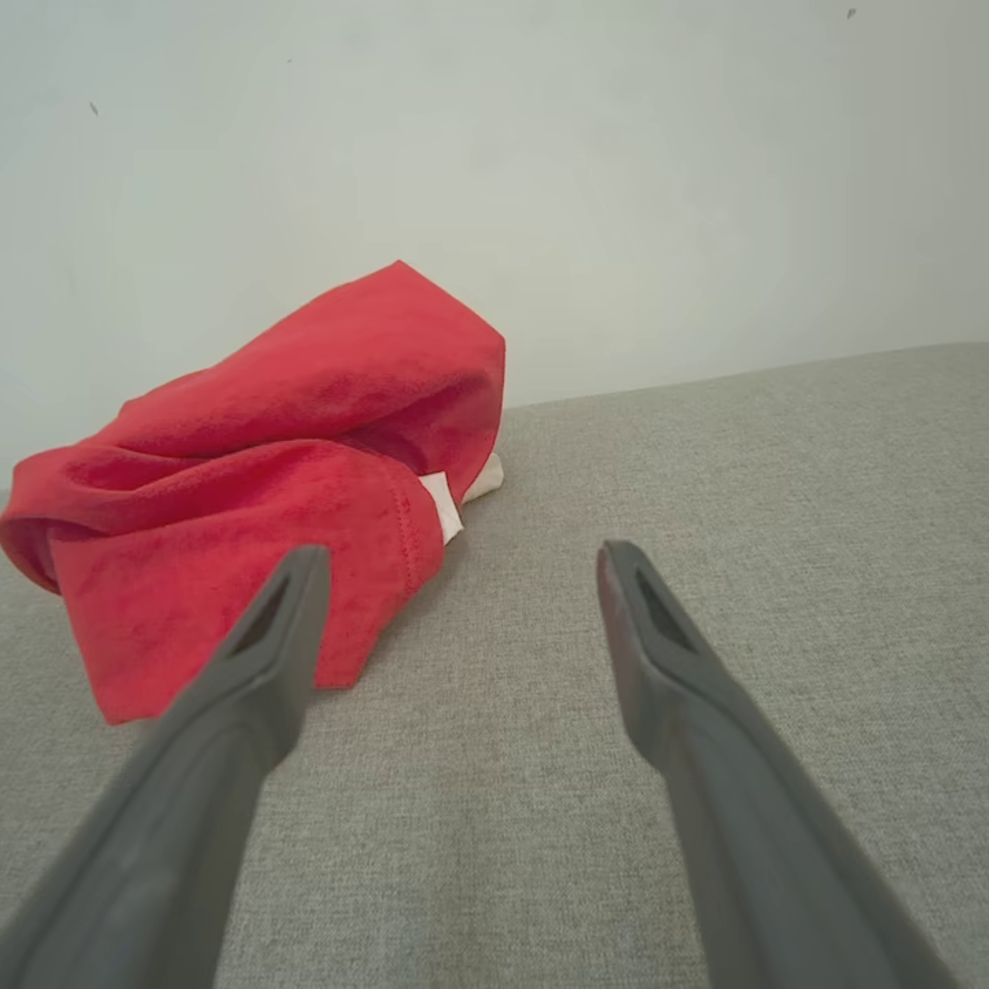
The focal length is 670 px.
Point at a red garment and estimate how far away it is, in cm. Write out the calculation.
Pixel: (269, 455)
Opposite edges: (75, 634), (501, 399)
Apparent size = √((501 - 75)² + (634 - 399)²) = 487 px
Physical size ≈ 18.5 cm
Distance = focal length × physical size / apparent size = 670 × 18.5 / 487 = 25.5 cm
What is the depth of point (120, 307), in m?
0.60
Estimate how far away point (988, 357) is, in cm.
41.7
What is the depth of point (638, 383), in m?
0.60
